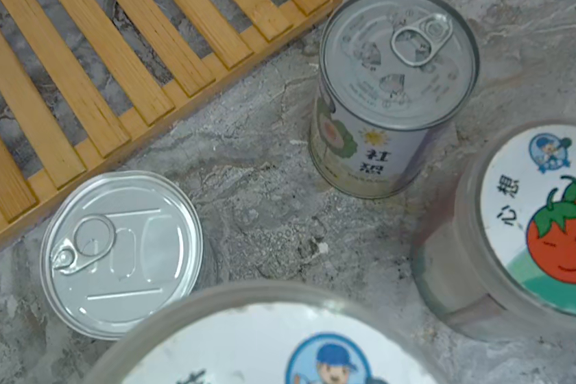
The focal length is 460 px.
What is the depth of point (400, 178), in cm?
25.2
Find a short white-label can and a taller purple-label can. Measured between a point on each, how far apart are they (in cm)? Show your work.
Short white-label can: pixel (118, 250), depth: about 21.2 cm
Taller purple-label can: pixel (393, 66), depth: about 21.4 cm
Offset across the image: about 15.0 cm
Depth offset = 21.4 - 21.2 = 0.2 cm
Straight-line distance = sqrt(offset across the image^2 + depth offset^2) = sqrt(15.0^2 + 0.2^2) = 15.0 cm
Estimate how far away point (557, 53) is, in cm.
30.7
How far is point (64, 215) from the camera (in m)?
0.22
